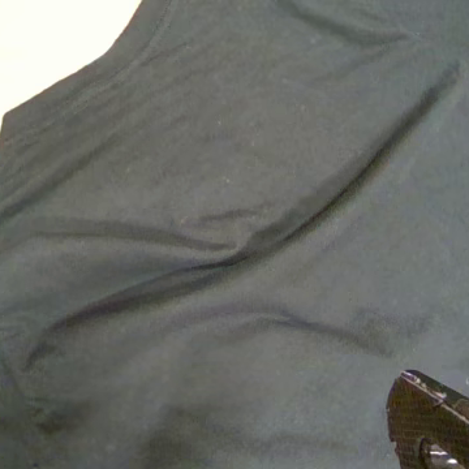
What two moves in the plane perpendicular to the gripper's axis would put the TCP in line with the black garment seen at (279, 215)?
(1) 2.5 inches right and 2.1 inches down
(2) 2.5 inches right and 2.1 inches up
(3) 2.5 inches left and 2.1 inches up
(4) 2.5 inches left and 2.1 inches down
1
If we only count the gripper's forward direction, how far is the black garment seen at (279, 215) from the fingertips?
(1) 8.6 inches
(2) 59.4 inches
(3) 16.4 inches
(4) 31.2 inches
1
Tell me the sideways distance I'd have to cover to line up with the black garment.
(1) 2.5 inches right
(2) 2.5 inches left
1
